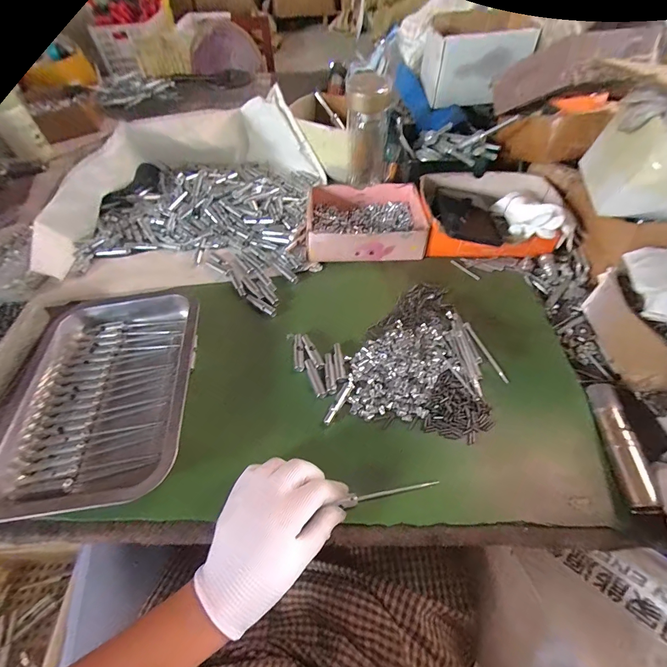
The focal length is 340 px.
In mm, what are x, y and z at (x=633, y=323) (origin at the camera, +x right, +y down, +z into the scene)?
(322, -10, 364)

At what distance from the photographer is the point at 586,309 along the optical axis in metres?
0.43

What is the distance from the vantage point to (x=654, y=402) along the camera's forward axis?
371 mm

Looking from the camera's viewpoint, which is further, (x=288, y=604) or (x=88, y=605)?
(x=88, y=605)

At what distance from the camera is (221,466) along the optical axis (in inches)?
13.50

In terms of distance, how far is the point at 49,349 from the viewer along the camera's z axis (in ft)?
1.36

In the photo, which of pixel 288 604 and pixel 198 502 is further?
pixel 288 604

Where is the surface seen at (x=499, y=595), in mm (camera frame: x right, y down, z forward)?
(186, 293, 378)

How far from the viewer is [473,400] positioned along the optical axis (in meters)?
0.37

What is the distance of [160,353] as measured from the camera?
43.1 centimetres

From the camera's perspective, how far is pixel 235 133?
67.2 centimetres

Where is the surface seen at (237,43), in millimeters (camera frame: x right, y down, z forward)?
(-352, -1059, 1237)

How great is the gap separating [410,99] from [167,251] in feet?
1.69

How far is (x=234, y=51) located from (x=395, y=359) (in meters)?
1.44

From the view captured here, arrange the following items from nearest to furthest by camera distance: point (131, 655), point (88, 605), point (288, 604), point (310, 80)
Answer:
point (131, 655)
point (288, 604)
point (88, 605)
point (310, 80)

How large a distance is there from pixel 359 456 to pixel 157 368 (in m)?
0.26

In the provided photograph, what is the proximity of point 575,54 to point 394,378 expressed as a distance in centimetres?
47.9

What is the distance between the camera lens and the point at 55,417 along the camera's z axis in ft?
1.22

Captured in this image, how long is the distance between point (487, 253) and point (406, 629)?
0.48 meters

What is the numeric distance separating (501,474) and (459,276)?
10.74 inches

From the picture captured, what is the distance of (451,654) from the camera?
1.173 ft

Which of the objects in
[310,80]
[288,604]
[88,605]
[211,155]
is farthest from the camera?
[310,80]

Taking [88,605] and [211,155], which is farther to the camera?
[211,155]
